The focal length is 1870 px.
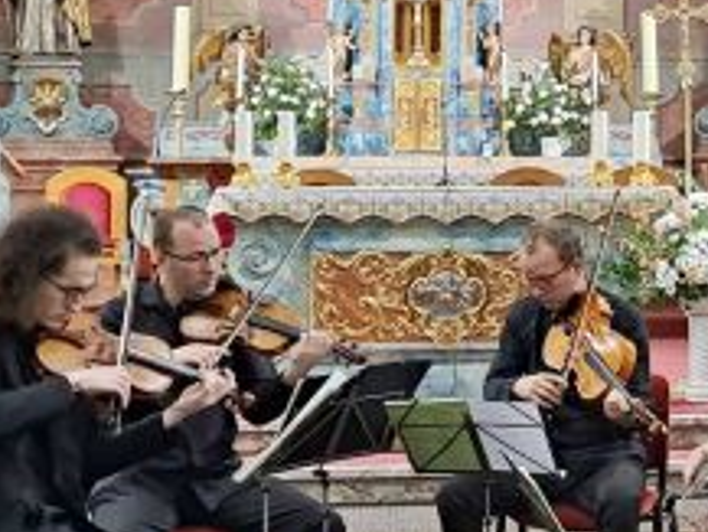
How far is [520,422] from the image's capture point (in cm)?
512

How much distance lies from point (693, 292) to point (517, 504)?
143 inches

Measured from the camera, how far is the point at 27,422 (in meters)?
4.44

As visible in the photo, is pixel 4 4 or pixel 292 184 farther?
pixel 4 4

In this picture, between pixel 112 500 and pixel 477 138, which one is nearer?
pixel 112 500

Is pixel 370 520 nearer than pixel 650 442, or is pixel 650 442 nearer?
pixel 650 442

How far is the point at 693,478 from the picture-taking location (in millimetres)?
4910

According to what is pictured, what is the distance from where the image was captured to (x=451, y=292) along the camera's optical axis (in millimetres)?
9899

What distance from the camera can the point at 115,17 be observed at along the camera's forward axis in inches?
630

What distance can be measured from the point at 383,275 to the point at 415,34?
63.4 inches

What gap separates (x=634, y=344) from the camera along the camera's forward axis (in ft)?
19.5

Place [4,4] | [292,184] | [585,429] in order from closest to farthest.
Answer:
[585,429] → [292,184] → [4,4]

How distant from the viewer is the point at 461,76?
34.9 feet

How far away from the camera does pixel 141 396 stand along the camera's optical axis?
537 centimetres

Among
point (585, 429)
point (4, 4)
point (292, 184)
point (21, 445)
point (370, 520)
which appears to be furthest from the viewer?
point (4, 4)

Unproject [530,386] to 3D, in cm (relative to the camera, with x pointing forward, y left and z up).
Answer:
(542, -51, -35)

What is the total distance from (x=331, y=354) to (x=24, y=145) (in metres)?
10.6

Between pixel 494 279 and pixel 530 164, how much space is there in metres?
0.75

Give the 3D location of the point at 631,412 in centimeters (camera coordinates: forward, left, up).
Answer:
(544, -80, -43)

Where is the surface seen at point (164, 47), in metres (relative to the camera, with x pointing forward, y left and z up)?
(15.99, 1.56, 1.83)

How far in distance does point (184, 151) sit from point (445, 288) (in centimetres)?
529

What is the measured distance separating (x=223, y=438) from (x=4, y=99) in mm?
10587

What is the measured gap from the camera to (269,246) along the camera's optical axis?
9909 millimetres
